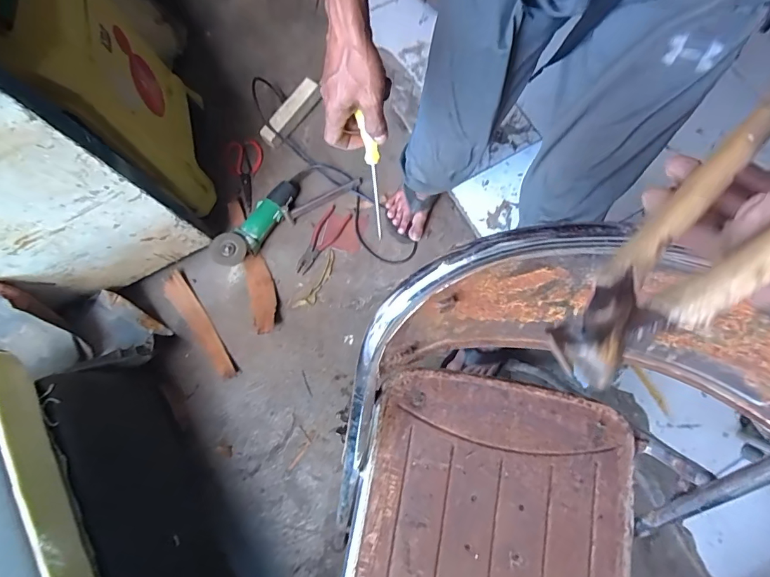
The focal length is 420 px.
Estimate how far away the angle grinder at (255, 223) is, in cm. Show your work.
Edge pixels: (214, 261), (300, 188)
True size across the line of sight ≈ 27.1 cm
Apparent size = √((300 − 214)² + (261 − 188)²) = 113 px
Distance = focal length × true size / apparent size = 420 × 27.1 / 113 = 100.7 cm
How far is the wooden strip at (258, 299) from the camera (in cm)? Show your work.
Edge pixels: (252, 254), (268, 332)
True size across the line of sight ≈ 19.0 cm
Apparent size = √((268 − 252)² + (332 − 254)²) = 80 px
Distance = focal length × true size / apparent size = 420 × 19.0 / 80 = 99.8 cm
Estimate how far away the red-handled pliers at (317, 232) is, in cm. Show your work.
Edge pixels: (350, 212), (304, 274)
True size across the line of sight ≈ 19.4 cm
Apparent size = √((350 − 304)² + (274 − 212)²) = 77 px
Distance = focal length × true size / apparent size = 420 × 19.4 / 77 = 105.8 cm
